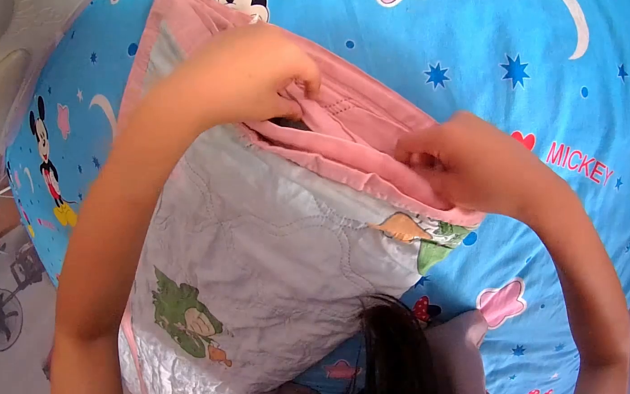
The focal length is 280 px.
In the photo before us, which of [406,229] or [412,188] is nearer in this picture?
[412,188]

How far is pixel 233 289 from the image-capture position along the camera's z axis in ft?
1.169

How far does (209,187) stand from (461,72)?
283mm

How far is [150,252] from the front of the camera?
38.2cm

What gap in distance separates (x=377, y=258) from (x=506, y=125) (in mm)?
189

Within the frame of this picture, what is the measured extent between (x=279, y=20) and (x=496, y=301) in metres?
0.434

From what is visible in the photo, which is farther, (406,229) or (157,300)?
(157,300)

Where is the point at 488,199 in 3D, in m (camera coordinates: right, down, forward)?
(0.113, 0.000, 0.157)

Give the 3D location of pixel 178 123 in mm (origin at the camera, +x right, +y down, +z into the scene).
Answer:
(-85, -46, 154)

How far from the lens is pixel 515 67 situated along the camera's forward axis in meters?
0.185

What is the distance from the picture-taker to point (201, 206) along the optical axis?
12.11 inches

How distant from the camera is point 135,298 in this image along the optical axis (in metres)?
0.470

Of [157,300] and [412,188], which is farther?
[157,300]

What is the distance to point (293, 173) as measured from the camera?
0.231 meters

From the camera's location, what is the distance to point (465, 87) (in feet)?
0.706

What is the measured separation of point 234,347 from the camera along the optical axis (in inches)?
17.18

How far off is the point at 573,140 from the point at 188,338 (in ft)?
2.287

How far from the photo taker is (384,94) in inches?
9.35

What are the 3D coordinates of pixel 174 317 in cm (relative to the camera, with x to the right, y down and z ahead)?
(-27.3, 22.7, 44.8)

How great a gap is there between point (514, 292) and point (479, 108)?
254mm

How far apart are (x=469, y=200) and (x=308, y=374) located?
500 mm
